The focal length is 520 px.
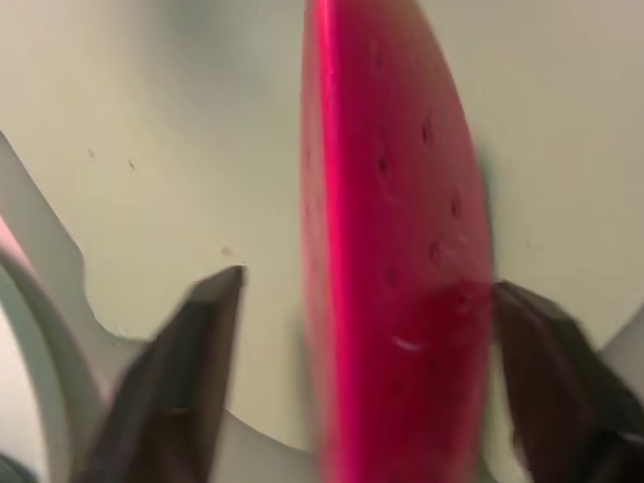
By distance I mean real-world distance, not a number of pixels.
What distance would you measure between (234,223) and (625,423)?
115 mm

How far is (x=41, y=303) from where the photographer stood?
191mm

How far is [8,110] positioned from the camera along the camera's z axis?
198mm

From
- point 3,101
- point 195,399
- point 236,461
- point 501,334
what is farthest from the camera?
point 3,101

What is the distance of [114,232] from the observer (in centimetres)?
17.8

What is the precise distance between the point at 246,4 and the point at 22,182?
10.9cm

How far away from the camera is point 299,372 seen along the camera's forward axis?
0.151m

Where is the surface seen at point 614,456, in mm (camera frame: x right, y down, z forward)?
(47, 34, 80)

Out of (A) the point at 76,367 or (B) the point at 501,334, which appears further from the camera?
(A) the point at 76,367

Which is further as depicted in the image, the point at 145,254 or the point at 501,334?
the point at 145,254

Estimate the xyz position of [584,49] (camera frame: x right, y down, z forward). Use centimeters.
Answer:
(6.2, -4.5, 12.3)

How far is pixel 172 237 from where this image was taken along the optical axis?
169mm

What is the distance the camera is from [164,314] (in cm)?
17.0

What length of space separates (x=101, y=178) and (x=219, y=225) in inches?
2.03

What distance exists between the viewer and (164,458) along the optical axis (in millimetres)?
82

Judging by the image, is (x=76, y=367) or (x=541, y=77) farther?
(x=76, y=367)

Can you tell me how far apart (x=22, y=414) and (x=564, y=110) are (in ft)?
0.692

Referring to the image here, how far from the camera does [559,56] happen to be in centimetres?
12.6

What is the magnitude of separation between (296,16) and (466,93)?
5.4cm

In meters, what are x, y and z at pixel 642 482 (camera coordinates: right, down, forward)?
(0.048, 0.036, 0.075)

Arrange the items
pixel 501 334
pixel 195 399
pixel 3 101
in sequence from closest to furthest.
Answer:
pixel 195 399 < pixel 501 334 < pixel 3 101

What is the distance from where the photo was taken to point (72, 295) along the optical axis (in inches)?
7.28

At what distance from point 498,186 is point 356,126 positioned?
0.065 metres
